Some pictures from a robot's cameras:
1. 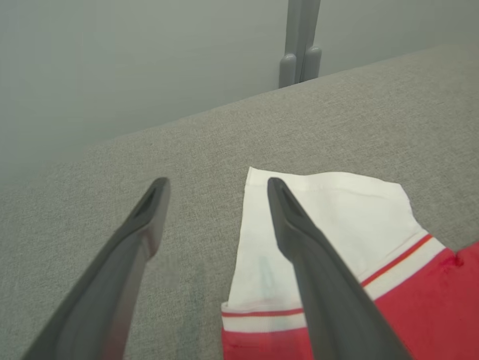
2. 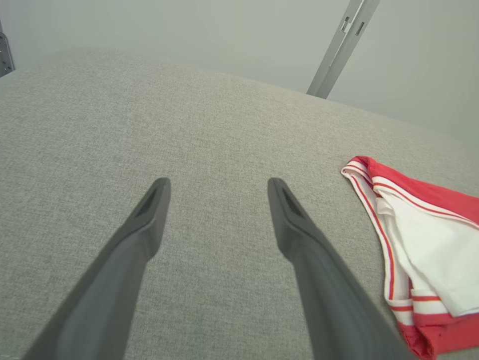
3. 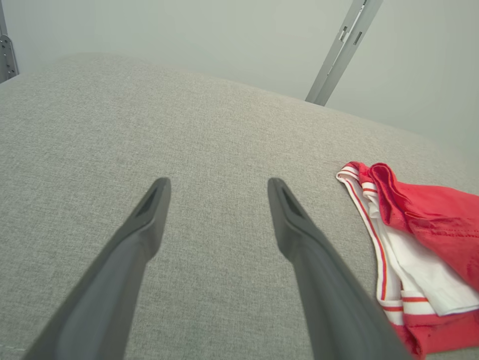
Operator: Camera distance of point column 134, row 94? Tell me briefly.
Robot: 31.4 cm.
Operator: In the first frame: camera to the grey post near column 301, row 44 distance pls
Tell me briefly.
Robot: About 57.4 cm from the camera.
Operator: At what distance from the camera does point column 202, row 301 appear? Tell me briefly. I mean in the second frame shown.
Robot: Roughly 16.5 cm.
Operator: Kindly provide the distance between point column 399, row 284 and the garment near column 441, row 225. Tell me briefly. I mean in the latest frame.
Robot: Just about 7.0 cm.
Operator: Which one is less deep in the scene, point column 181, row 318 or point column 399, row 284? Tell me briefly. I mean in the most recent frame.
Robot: Point column 181, row 318, I think.
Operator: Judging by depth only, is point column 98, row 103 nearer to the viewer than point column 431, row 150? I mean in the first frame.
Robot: No
